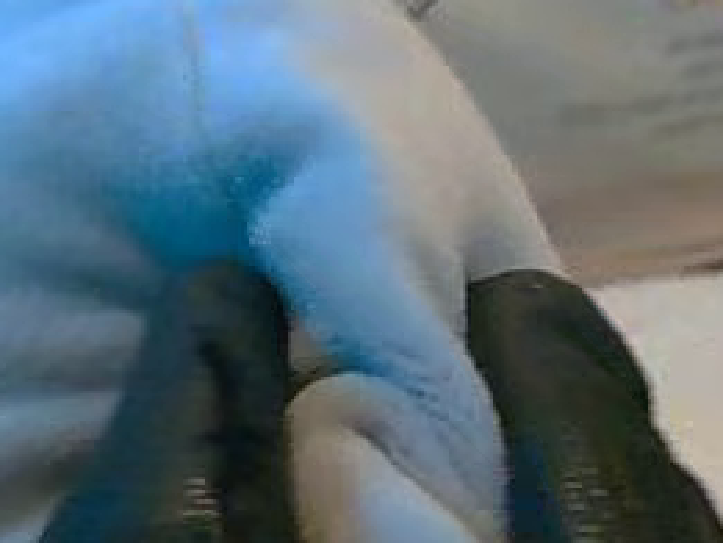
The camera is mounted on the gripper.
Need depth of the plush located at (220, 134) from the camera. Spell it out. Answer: Ten centimetres
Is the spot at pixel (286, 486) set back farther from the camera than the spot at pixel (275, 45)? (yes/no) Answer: No
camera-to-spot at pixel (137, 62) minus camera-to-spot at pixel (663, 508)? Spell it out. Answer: Four centimetres
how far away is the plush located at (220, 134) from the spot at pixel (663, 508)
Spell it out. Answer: Five centimetres
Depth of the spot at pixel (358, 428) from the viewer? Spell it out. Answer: Eight centimetres
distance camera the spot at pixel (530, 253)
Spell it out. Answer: Eleven centimetres
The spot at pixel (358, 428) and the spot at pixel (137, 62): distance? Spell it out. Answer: Five centimetres
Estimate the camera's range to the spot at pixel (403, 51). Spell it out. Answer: Twelve centimetres
